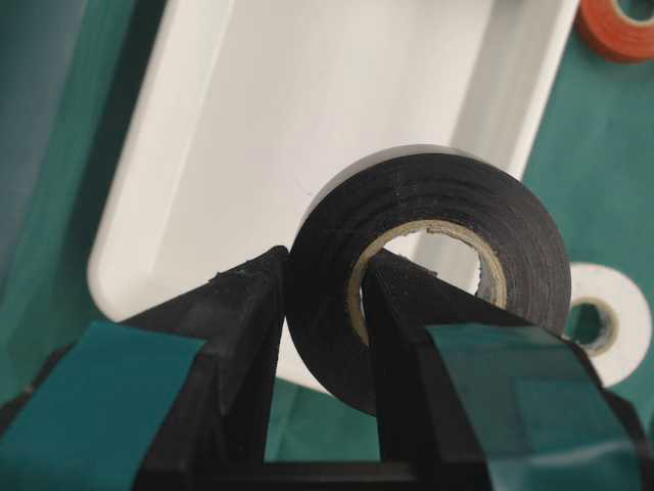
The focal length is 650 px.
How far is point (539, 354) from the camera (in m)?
0.09
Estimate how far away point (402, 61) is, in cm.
40.9
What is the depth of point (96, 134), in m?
0.42
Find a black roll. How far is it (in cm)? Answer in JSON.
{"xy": [446, 186], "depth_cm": 14.2}
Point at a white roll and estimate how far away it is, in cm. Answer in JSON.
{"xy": [603, 286], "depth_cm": 39.1}
